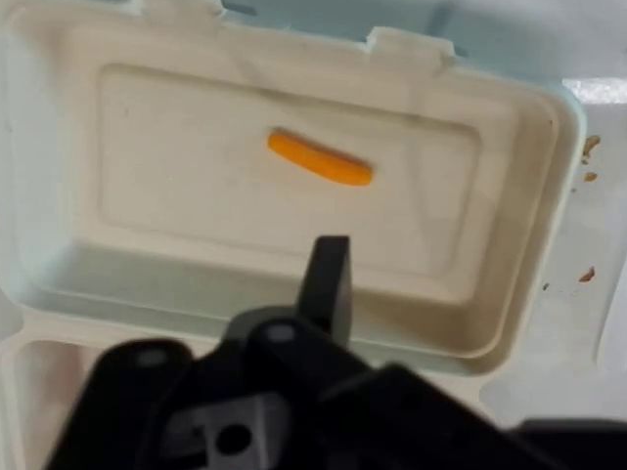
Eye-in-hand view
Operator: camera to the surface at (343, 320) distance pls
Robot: 13.8 centimetres
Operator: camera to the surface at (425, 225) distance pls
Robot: 32.1 centimetres
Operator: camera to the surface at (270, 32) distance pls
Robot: 27.1 centimetres
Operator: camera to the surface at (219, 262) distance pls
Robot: 34.7 centimetres
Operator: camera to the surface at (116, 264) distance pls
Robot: 35.2 centimetres
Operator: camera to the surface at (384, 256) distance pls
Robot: 33.2 centimetres
